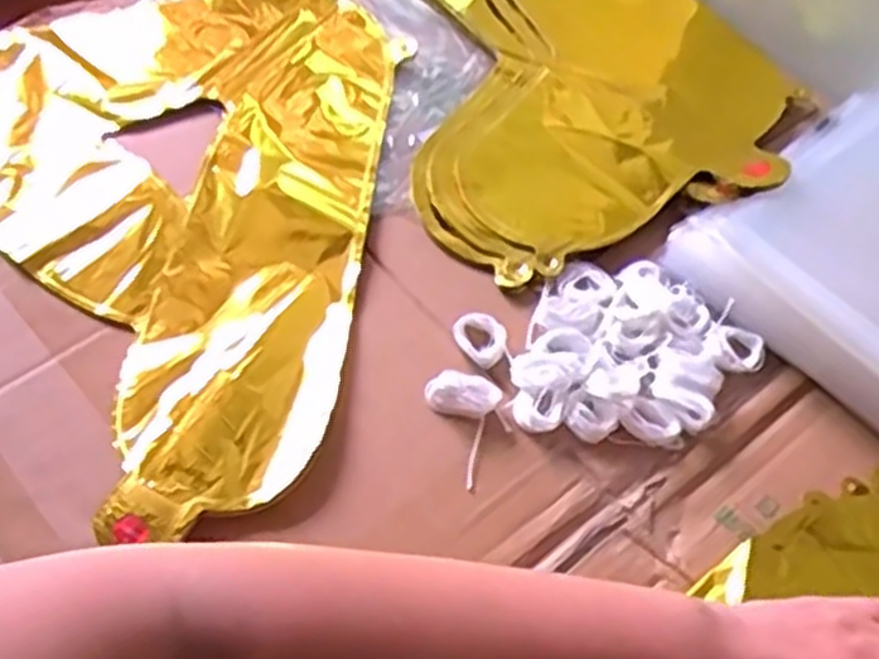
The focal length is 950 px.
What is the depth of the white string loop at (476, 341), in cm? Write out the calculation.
Edges: (462, 315), (501, 361)
Real span ≈ 3.1 cm
Span in pixels = √((501 - 462)² + (361 - 315)²) = 60 px
Distance = focal length · real span / span in pixels = 950 · 3.1 / 60 = 49.1 cm
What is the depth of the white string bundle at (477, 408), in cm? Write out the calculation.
Edges: (469, 373), (469, 492)
Real span ≈ 5.8 cm
Span in pixels = 492 - 373 = 119 px
Distance = focal length · real span / span in pixels = 950 · 5.8 / 119 = 46.3 cm
